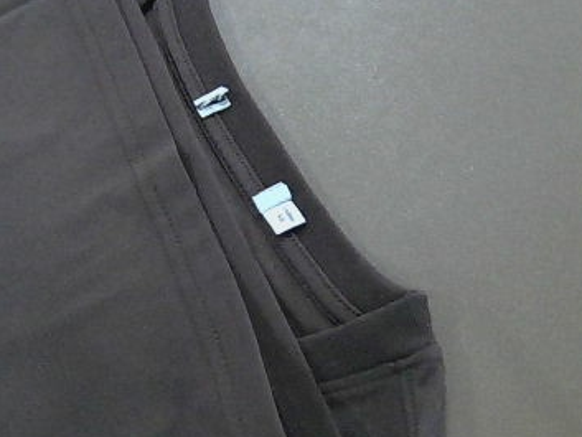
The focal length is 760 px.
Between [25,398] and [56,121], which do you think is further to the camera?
[56,121]

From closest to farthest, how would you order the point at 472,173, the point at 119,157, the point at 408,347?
the point at 408,347 → the point at 472,173 → the point at 119,157

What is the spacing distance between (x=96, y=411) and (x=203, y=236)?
0.073 meters

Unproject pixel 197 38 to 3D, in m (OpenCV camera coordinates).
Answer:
(-0.039, -0.073, 0.313)

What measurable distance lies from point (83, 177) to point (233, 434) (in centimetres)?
11.8

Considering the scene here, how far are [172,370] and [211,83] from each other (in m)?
0.115

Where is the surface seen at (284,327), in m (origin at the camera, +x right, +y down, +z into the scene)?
(-0.002, 0.037, 0.260)

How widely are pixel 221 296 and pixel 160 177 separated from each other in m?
0.055

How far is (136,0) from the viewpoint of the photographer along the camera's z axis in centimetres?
32.2

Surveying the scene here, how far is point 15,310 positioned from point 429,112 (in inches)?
6.73

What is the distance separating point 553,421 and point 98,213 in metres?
0.175

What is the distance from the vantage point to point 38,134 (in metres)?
0.307

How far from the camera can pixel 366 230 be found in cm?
27.3

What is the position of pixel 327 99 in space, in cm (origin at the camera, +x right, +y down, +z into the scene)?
(1.4, -4.5, 29.5)

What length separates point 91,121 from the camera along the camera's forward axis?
30.5cm

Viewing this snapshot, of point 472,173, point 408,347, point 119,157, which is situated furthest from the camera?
point 119,157

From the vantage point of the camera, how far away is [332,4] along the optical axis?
310 millimetres

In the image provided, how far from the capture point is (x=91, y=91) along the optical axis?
31.0 cm

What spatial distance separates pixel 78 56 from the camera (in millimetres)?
317

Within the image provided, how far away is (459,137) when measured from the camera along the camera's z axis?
11.06 inches

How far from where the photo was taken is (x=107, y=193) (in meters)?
0.292

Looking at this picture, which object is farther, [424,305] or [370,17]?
[370,17]
